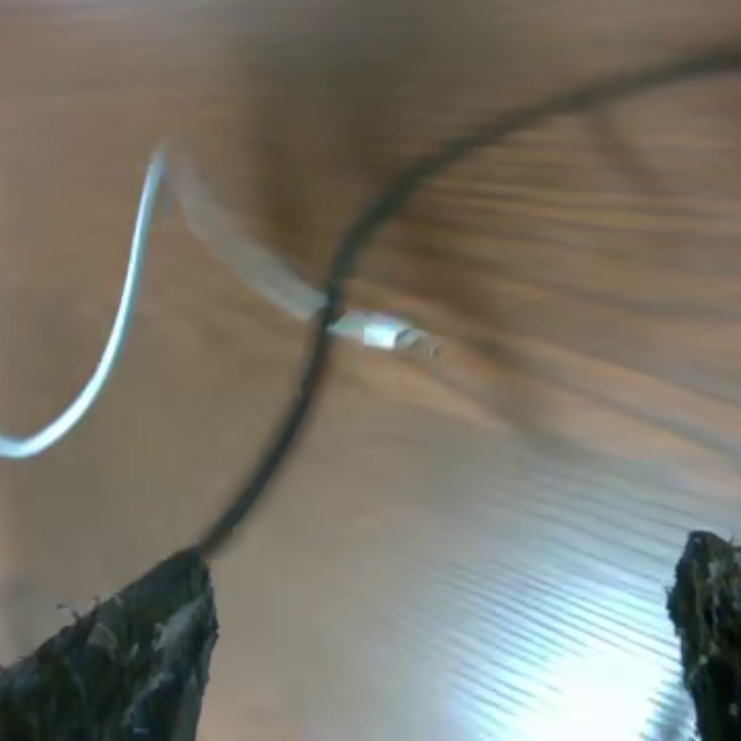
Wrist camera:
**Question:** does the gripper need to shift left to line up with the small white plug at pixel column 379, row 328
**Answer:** yes

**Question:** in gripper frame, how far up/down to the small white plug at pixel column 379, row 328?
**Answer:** 33 mm down

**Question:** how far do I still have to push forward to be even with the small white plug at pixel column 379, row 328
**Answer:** 196 mm

